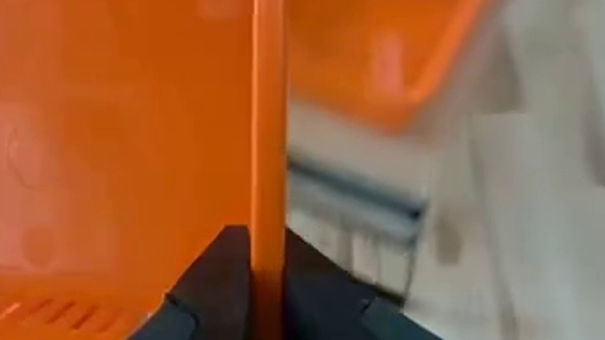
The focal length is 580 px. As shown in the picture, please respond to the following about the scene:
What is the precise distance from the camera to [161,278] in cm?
17.3

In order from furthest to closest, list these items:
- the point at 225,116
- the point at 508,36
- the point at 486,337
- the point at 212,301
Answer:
the point at 508,36 > the point at 486,337 > the point at 225,116 > the point at 212,301

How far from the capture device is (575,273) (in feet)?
1.34

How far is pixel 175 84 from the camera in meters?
0.17

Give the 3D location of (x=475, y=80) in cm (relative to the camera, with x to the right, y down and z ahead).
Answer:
(13.3, -7.0, 47.6)

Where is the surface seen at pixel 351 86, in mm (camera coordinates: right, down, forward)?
(24, -44, 309)

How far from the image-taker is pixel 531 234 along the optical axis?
421 millimetres

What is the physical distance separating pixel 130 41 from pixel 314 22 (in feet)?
0.57

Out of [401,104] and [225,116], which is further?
[401,104]

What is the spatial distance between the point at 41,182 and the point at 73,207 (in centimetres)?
1.5

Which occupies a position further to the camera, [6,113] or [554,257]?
[554,257]

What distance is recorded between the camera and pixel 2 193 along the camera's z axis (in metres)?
0.18

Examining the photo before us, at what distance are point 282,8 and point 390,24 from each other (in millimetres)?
244

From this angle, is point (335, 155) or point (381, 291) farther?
point (381, 291)

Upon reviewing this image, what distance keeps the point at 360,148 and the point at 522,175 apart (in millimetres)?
194

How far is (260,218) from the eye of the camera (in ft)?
0.29

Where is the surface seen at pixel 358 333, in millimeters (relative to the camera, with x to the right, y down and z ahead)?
(6, 18, 67)

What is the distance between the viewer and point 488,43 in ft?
1.60

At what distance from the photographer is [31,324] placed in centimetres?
16.0

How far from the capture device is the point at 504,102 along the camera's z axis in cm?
46.6

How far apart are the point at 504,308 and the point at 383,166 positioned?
17.2cm

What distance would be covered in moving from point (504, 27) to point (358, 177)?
0.28 metres

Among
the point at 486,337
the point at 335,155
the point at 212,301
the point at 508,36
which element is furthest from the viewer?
the point at 508,36
